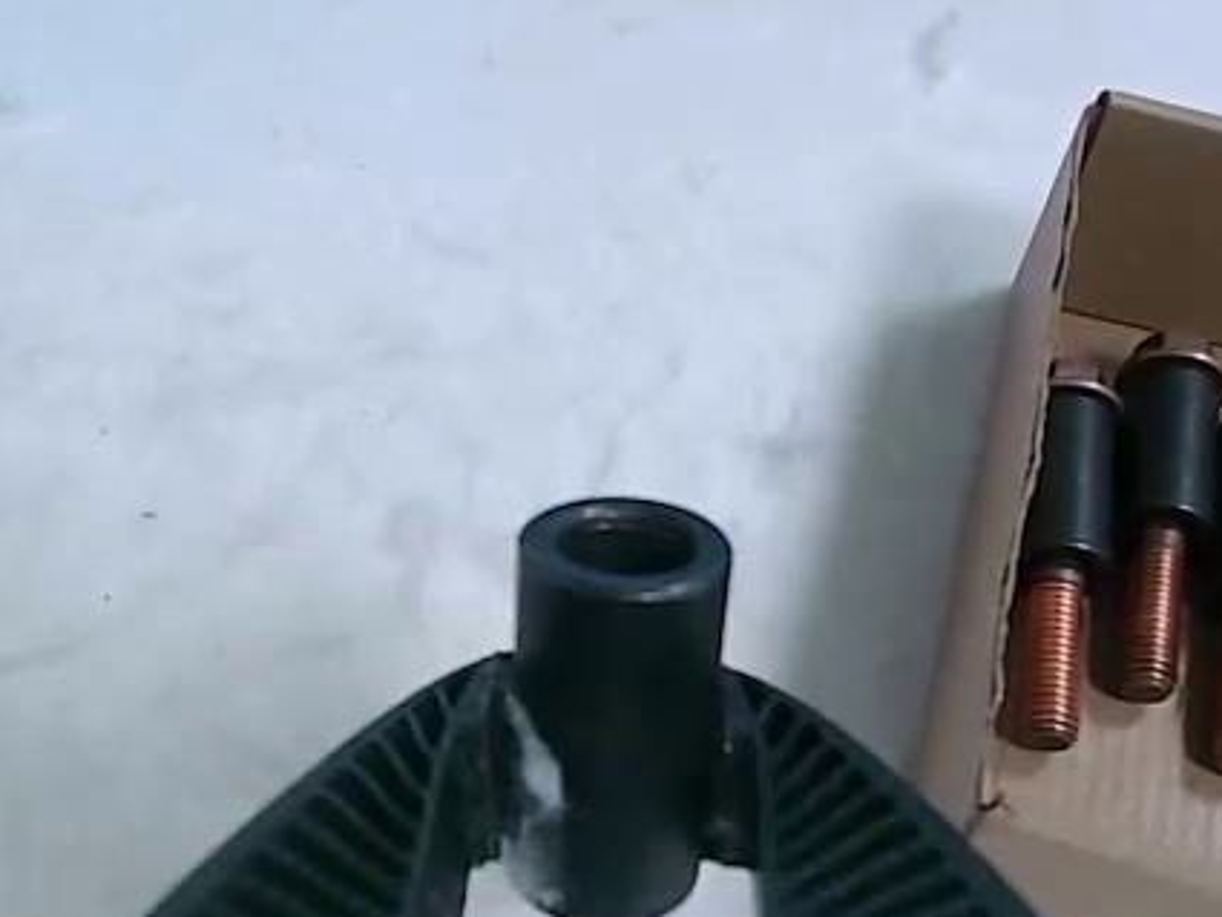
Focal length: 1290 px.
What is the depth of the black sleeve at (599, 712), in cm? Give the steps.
True span ≈ 2.6 cm
Opposite edges: (484, 712), (749, 712)
Span in pixels = 749 - 484 = 265 px
Depth = focal length · true span / span in pixels = 1290 · 2.6 / 265 = 12.7 cm
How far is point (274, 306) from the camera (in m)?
0.26
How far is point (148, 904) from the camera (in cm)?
18.9
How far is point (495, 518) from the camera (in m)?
0.23
